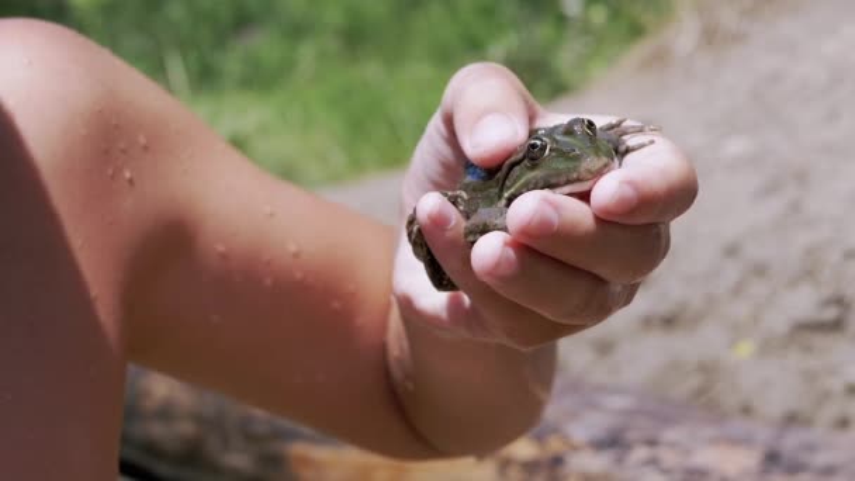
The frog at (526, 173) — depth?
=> 19.0 inches.
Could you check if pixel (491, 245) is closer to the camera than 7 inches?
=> Nope.
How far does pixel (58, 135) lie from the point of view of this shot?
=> 21.3 inches.
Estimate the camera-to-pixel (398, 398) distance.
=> 24.3 inches.
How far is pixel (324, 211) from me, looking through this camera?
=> 24.6 inches.
